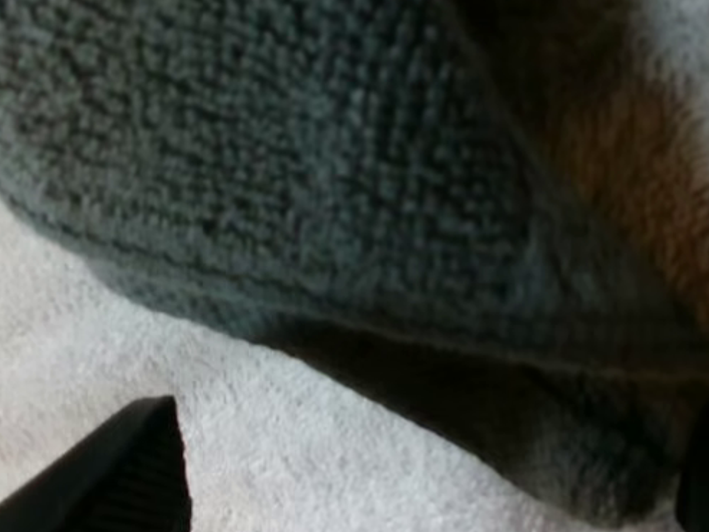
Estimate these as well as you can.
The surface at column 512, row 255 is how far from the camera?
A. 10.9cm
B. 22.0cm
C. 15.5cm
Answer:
A
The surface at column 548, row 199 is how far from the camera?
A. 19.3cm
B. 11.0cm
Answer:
B
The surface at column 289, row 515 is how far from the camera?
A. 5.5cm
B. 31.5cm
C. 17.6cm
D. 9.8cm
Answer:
C
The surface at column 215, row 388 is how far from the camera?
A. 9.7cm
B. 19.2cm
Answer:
B
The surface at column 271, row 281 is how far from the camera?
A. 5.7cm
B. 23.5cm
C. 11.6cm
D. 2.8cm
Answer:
C
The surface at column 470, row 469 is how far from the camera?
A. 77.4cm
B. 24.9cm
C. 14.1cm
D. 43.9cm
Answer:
C
